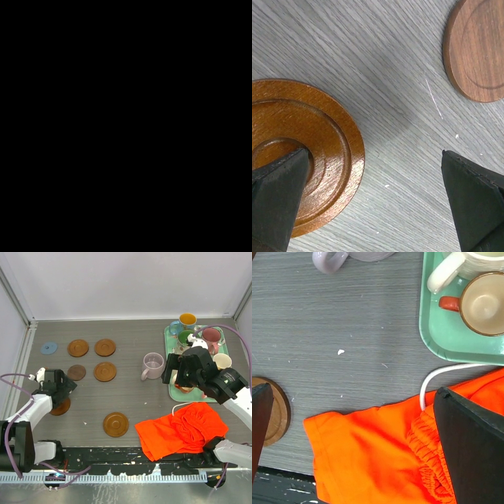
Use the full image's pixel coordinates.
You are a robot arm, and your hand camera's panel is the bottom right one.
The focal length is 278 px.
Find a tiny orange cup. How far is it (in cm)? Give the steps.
Location: (490, 303)
Edge pixels: (472, 280), (503, 333)
Size in pixels = √((503 - 472)² + (333 - 280)²) = 61 px
True size ≈ 6.4 cm
Distance = focal length · true size / size in pixels = 278 · 6.4 / 61 = 29.2 cm
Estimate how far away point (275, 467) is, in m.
0.438
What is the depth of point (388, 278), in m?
0.364
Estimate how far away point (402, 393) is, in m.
0.372
